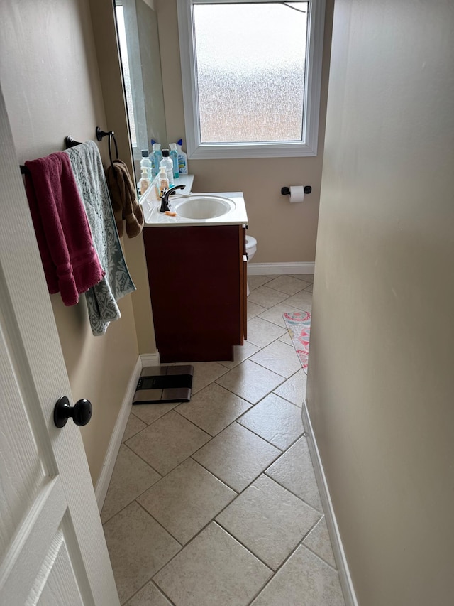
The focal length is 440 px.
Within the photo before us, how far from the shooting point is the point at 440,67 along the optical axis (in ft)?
2.51

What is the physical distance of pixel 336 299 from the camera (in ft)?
5.00

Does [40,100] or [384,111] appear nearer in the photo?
[384,111]

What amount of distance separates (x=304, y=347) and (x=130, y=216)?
1.47 metres

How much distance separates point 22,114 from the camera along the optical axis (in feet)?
4.02

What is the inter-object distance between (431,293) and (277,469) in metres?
1.37

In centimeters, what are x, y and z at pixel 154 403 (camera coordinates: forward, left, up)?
(239, 39, -55)

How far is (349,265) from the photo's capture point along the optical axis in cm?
136

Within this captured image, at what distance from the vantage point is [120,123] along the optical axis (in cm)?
202

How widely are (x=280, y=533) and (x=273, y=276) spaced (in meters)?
2.47

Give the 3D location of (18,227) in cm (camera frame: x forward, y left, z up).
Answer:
(75, 36, 13)

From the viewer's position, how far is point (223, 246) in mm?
2371

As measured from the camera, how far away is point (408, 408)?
94 cm

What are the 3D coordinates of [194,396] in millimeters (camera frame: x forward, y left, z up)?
(2430, 179, -519)

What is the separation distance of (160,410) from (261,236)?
6.33 ft

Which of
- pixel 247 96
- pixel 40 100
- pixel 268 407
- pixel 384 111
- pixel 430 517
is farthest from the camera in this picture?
pixel 247 96

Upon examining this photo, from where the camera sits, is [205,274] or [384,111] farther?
[205,274]

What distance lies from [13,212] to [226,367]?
2043 millimetres

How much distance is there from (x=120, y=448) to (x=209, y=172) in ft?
7.33

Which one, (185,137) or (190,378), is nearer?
(190,378)

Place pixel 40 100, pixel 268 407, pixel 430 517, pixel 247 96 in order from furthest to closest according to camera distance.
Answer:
pixel 247 96 → pixel 268 407 → pixel 40 100 → pixel 430 517

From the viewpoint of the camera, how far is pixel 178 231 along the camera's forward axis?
7.64 feet

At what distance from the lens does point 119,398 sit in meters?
2.18
